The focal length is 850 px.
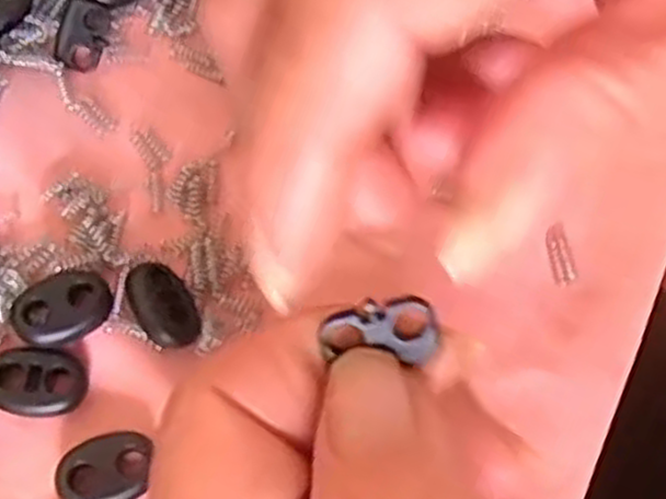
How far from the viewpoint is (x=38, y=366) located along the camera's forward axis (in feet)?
0.60

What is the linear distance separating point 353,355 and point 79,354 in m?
0.09

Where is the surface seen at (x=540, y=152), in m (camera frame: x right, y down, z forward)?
(0.029, -0.013, 0.120)

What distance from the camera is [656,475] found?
1.242 ft

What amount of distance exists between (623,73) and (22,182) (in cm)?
14.1

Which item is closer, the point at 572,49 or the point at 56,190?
the point at 572,49

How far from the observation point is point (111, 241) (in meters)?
0.20

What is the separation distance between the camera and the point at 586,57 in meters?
0.12

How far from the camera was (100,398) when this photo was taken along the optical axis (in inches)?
7.39

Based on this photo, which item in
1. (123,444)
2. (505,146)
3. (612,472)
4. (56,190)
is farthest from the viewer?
(612,472)

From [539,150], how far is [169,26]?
0.14 metres

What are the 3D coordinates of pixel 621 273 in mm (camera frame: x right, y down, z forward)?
(70, 6, 212)

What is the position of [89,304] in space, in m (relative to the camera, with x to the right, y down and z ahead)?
(-0.054, 0.012, 0.187)

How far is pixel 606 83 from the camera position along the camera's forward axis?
119mm

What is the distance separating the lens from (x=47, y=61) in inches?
8.44

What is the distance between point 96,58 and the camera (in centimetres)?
22.1

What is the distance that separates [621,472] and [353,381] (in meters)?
0.30

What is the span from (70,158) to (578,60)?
13.2 centimetres

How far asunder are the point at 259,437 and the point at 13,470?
8.0 centimetres

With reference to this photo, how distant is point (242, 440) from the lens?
0.407 ft

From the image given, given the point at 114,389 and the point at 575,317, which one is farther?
the point at 575,317

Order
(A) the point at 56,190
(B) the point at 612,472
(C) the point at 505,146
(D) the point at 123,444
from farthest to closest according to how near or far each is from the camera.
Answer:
(B) the point at 612,472, (A) the point at 56,190, (D) the point at 123,444, (C) the point at 505,146

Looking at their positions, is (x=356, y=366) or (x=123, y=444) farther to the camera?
(x=123, y=444)
